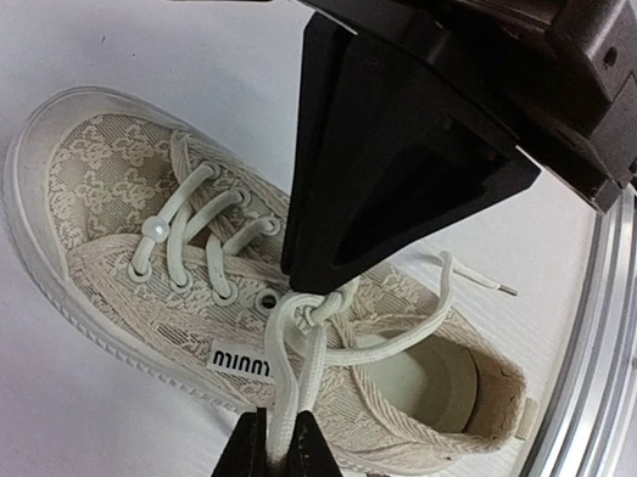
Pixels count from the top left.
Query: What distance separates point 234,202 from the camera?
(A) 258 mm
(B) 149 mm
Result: (B)
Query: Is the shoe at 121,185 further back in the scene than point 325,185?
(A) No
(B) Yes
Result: (B)
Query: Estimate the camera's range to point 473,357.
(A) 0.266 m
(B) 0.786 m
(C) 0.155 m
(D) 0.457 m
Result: (C)
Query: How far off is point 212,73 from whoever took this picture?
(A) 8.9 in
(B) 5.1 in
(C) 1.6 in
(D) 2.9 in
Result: (A)
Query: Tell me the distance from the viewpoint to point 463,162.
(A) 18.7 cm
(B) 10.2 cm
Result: (B)
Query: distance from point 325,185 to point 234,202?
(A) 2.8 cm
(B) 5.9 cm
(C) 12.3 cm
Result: (B)
